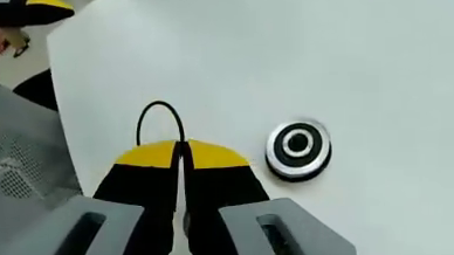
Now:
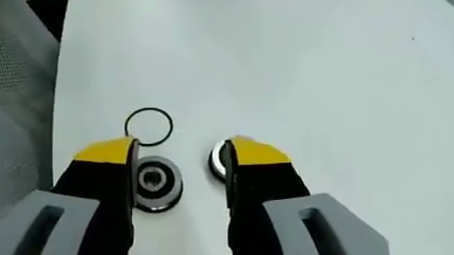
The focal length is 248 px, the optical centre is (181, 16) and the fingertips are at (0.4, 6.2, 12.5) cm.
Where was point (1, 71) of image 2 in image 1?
[28, 167]
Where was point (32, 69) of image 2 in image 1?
[47, 152]
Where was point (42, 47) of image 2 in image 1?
[43, 124]
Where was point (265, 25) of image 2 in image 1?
out of view
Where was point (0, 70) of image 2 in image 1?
[27, 166]
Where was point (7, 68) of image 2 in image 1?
[29, 161]
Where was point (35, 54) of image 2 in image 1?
[39, 134]
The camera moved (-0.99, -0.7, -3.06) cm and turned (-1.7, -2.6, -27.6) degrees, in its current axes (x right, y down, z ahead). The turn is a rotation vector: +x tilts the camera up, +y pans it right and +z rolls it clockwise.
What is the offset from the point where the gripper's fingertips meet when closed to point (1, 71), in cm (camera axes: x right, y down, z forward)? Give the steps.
In image 1: (28, 167)
Lens distortion: too large to triangulate
Depth by eye ≈ 19.9 cm
Right of the camera ≈ -18.3 cm
Down from the camera ≈ 5.6 cm
Offset = (right, down, depth) - fingertips = (-18.3, 5.6, 19.9) - (0.4, 6.2, 12.5) = (-18.7, -0.6, 7.4) cm
Would the fingertips close on that exact spot? no
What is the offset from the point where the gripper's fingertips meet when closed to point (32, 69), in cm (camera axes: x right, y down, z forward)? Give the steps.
In image 1: (47, 152)
Lens distortion: too large to triangulate
Depth by eye ≈ 24.9 cm
Right of the camera ≈ -17.6 cm
Down from the camera ≈ 6.2 cm
Offset = (right, down, depth) - fingertips = (-17.6, 6.2, 24.9) - (0.4, 6.2, 12.5) = (-18.0, 0.0, 12.4) cm
Would the fingertips close on that exact spot? no
